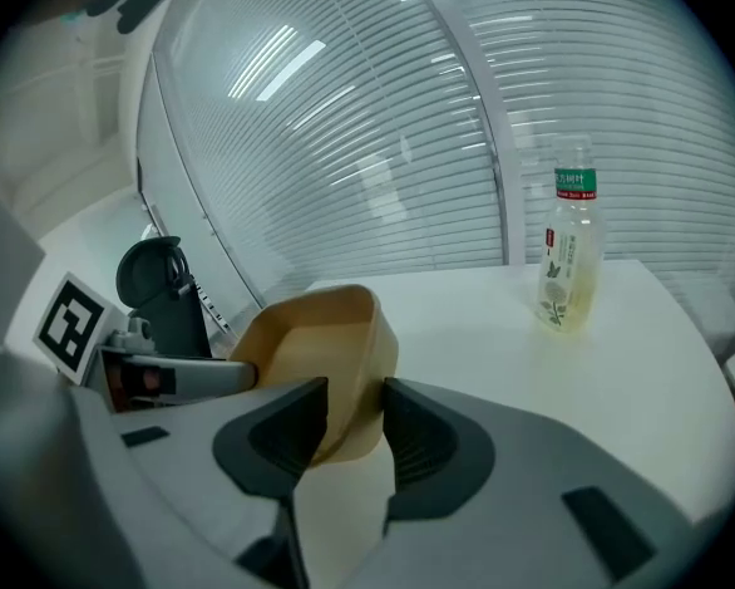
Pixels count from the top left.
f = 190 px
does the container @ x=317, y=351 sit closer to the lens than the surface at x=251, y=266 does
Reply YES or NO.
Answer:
YES
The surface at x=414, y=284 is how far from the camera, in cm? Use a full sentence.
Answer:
The camera is separated from the surface at x=414, y=284 by 38.2 cm.
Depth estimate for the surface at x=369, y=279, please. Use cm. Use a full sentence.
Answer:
The estimated depth of the surface at x=369, y=279 from the camera is 46.4 cm.
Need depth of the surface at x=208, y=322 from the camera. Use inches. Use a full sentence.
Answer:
Seen from the camera, the surface at x=208, y=322 lies at a depth of 91.3 in.
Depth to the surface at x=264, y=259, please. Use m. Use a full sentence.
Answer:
The range from the camera to the surface at x=264, y=259 is 0.702 m.
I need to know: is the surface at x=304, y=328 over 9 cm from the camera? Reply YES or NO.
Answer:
YES
